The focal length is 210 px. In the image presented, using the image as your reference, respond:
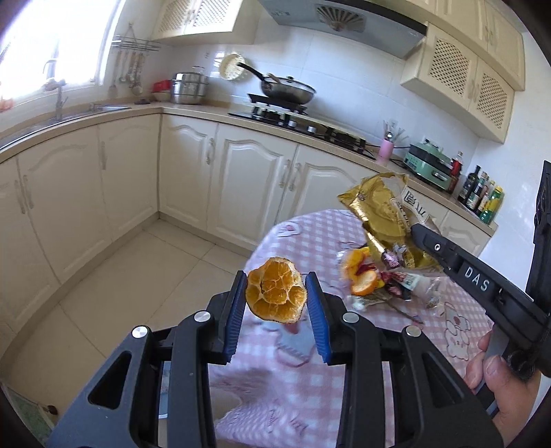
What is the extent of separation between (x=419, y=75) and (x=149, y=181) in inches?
66.12

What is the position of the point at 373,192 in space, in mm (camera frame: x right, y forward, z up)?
(93, 187, 31)

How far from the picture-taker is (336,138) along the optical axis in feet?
3.588

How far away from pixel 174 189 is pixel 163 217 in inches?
10.86

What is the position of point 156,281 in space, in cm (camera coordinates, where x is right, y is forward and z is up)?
(-62.3, 96.6, -29.9)

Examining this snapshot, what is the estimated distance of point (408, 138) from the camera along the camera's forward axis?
1160 millimetres

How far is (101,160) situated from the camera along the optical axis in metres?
0.714

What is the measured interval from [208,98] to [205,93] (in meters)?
0.098

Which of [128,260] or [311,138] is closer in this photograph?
[311,138]

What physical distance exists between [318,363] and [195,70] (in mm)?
1669

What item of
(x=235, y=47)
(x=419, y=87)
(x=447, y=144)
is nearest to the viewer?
(x=419, y=87)

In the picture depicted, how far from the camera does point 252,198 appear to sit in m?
1.083

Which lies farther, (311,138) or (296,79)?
(296,79)

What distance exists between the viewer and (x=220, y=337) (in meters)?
0.068

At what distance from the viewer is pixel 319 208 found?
1.003 meters

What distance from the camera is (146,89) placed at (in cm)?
122.4

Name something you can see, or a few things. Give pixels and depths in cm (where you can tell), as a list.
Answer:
- sink [103, 109]
- pink checked table [310, 379]: 16.3 cm
- bag [382, 210]: 17.5 cm
- pan [286, 90]: 96.3 cm
- green appliance [430, 165]: 84.7 cm

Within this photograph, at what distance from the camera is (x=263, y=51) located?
1.151 metres
